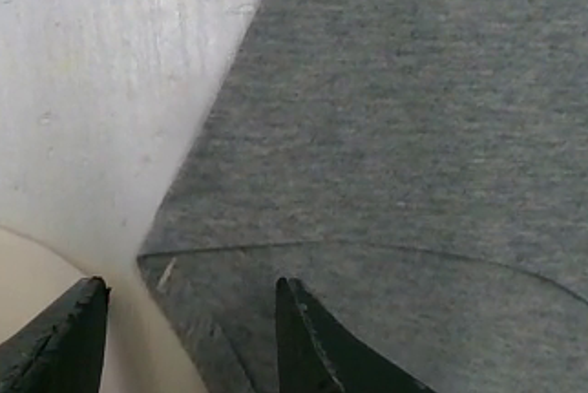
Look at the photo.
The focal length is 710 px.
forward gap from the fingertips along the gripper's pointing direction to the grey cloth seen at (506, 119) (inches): 1.3
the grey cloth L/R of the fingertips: right
